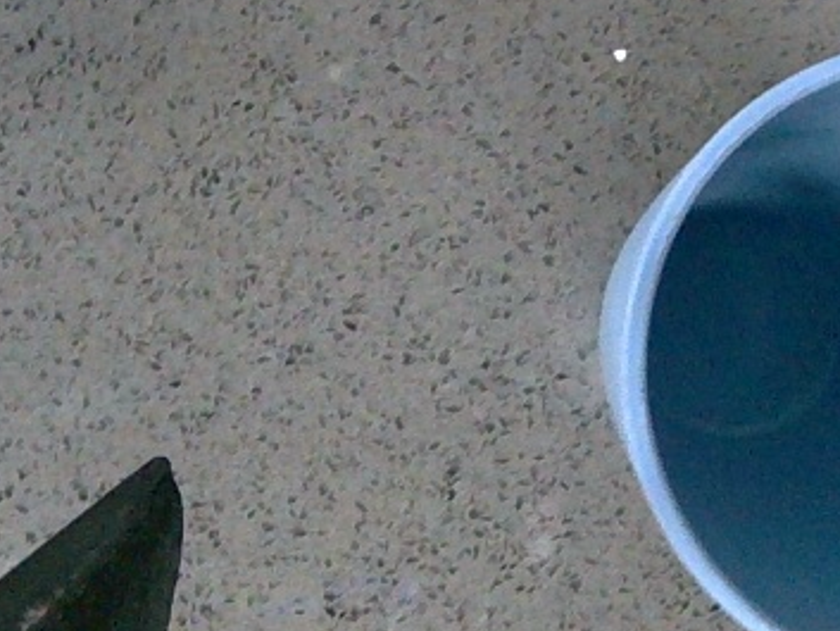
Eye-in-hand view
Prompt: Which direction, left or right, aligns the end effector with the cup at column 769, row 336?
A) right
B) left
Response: A) right

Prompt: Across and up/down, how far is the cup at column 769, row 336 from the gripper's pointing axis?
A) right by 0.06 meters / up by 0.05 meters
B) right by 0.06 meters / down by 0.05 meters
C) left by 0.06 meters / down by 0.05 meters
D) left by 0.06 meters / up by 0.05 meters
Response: B) right by 0.06 meters / down by 0.05 meters

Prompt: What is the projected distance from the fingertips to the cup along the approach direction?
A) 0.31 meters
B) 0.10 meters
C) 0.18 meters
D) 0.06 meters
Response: B) 0.10 meters

